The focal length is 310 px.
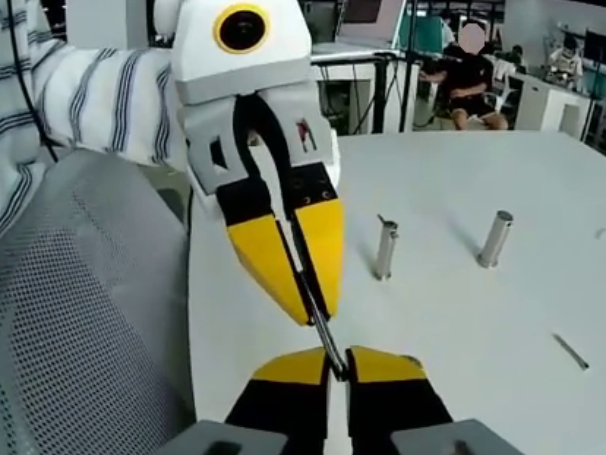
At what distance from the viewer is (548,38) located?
10.533ft

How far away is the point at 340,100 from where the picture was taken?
249.3 cm

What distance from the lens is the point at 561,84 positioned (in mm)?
2715

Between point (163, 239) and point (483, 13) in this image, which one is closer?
point (163, 239)

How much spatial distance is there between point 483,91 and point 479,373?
2.411 m

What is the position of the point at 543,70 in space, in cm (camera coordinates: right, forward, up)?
(338.4, 299.5, 219.3)

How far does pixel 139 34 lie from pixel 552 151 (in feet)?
16.912

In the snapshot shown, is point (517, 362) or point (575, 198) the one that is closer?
point (517, 362)

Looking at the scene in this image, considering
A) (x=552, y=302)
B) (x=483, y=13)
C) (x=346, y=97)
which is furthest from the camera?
(x=483, y=13)

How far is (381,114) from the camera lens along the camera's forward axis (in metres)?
0.875

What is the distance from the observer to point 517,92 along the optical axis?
2672 mm

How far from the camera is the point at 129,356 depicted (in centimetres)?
20.0

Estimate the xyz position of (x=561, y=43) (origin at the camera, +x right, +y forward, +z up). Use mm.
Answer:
(4125, 3009, 2941)

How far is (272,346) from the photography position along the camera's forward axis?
24.0 cm

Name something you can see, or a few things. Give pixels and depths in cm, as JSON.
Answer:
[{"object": "person", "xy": [467, 73], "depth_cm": 192.2}]

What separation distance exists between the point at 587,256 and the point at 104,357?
547 millimetres

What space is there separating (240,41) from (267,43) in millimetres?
13

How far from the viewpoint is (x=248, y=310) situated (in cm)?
27.0
